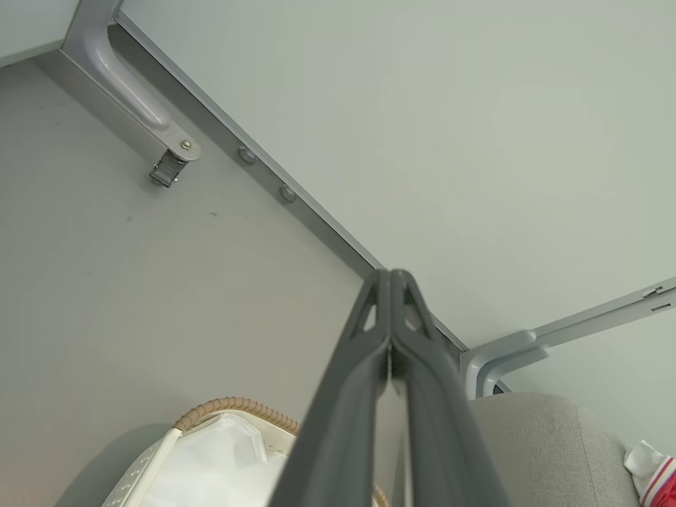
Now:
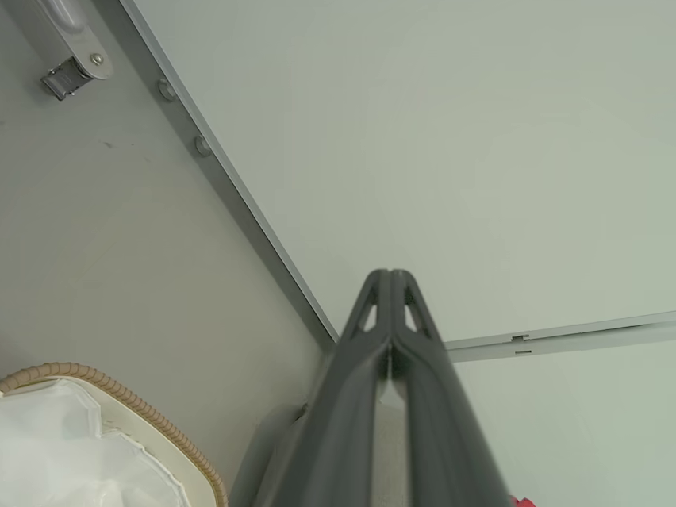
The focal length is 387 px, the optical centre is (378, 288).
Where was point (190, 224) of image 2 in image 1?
[294, 263]
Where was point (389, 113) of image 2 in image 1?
[446, 100]
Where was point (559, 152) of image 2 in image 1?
[641, 73]
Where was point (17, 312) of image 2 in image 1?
[178, 369]
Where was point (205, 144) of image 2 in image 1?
[290, 191]
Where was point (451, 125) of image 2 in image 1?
[511, 88]
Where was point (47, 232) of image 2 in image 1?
[185, 298]
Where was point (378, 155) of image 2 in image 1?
[445, 144]
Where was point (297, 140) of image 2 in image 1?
[366, 156]
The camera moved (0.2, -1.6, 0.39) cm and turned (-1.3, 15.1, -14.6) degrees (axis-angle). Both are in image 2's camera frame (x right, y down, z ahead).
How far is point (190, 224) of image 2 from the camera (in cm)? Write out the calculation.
Same point in image 1: (294, 263)
Lens distortion: small
Corrected for the turn = (294, 263) rotated by (1.3, -15.1, 14.6) degrees = (190, 215)
Disparity in y = 215 - 224 = -9 px, too small to triangulate
Depth by eye ≈ 70.4 cm
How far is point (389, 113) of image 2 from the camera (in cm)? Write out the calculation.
Same point in image 1: (446, 100)
Lens distortion: small
Corrected for the turn = (446, 100) rotated by (1.3, -15.1, 14.6) degrees = (390, 104)
Disparity in y = 104 - 113 = -9 px, too small to triangulate
Depth by eye ≈ 60.4 cm
